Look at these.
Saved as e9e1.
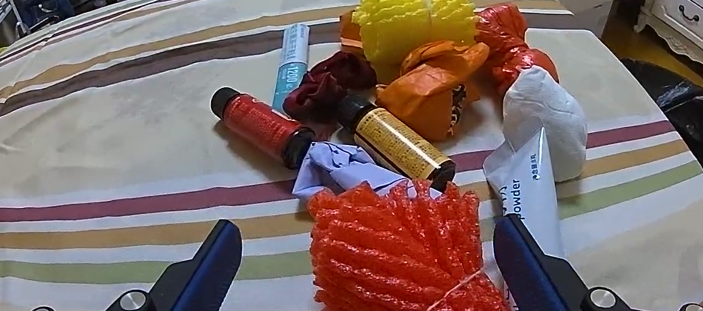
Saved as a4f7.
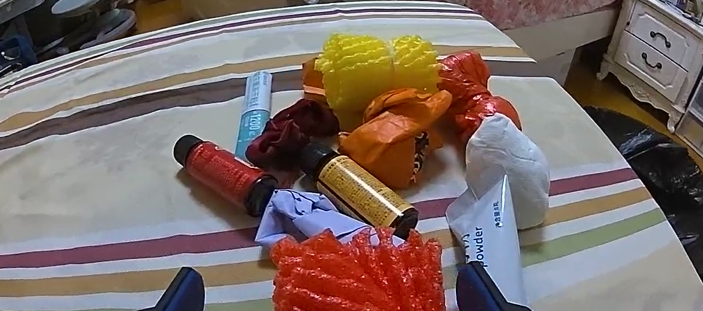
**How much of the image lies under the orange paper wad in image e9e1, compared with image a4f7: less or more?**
More

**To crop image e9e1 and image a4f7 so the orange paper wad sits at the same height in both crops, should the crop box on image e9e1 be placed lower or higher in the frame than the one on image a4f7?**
Higher

